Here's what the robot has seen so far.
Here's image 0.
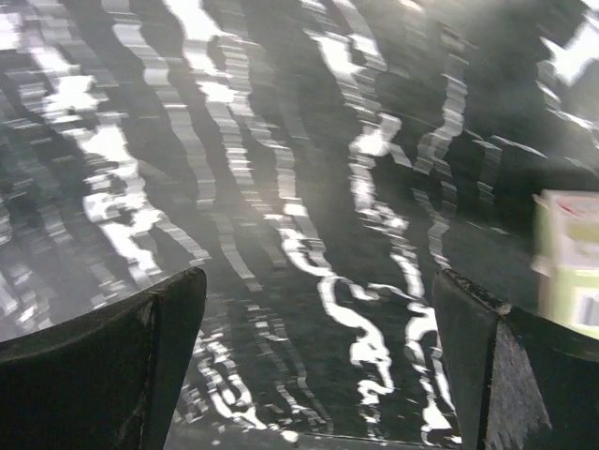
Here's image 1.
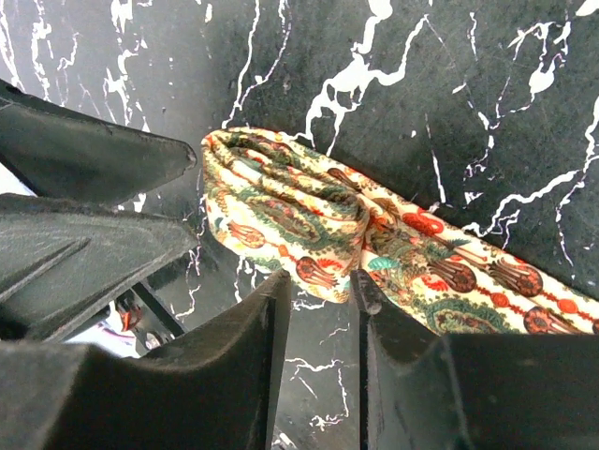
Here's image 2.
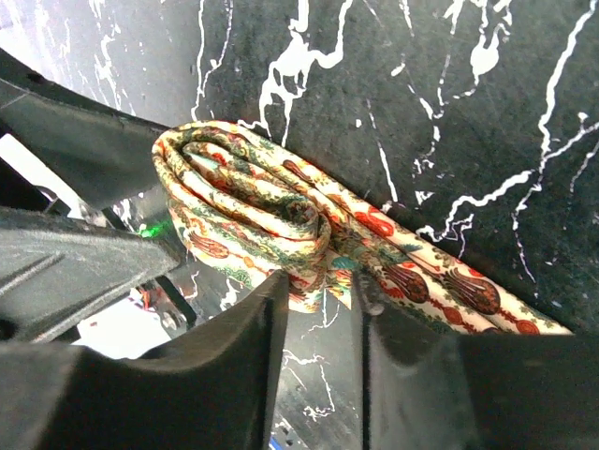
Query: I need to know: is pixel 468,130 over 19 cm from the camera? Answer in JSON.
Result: {"estimate": false}
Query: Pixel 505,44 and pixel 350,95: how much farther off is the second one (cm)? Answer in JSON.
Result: {"estimate_cm": 3.8}
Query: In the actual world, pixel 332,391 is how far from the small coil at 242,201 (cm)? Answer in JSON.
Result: {"estimate_cm": 12.8}
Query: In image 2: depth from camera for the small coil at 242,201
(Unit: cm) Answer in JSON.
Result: {"estimate_cm": 15.0}
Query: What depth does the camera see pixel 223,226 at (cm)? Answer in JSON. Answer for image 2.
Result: {"estimate_cm": 14.9}
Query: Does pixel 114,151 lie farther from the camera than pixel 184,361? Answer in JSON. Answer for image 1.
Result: {"estimate": true}
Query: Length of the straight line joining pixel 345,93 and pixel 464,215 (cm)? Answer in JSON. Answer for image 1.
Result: {"estimate_cm": 6.3}
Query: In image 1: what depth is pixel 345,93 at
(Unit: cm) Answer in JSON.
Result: {"estimate_cm": 15.2}
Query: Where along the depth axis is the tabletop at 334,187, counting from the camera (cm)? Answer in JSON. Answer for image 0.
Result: {"estimate_cm": 19.9}
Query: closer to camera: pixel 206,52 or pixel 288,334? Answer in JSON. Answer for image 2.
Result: {"estimate": "pixel 206,52"}
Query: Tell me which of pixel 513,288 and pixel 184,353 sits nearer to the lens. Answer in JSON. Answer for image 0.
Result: {"estimate": "pixel 184,353"}
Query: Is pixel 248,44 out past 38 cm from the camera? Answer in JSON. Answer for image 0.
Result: {"estimate": false}
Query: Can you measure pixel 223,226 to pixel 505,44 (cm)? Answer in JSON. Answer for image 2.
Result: {"estimate_cm": 10.5}
